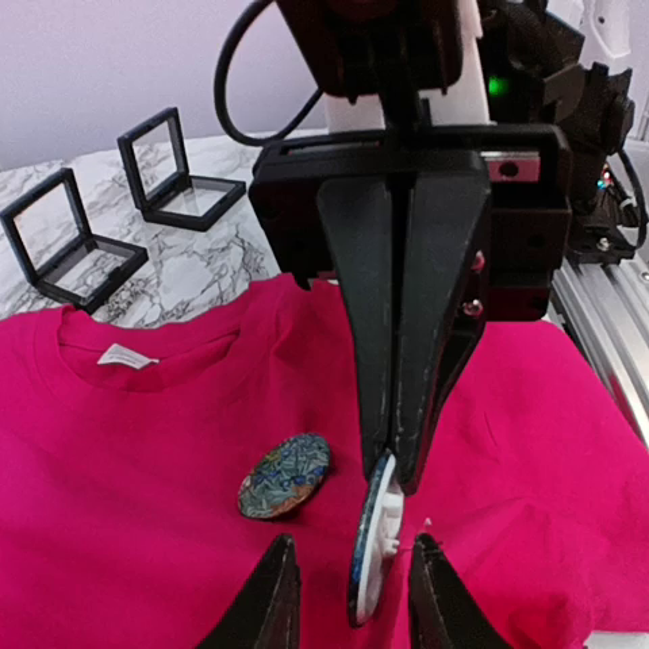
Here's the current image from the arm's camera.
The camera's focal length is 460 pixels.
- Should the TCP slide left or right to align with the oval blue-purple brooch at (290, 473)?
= left
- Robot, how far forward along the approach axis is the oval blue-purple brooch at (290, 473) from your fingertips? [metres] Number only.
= 0.080
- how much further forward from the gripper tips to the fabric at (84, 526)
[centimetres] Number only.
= 4.7
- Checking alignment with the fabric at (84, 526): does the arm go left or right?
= left
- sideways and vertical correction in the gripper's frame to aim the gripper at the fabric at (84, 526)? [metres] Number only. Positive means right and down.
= -0.117, 0.064
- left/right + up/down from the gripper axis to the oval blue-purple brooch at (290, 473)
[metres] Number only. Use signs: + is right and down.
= -0.027, 0.052
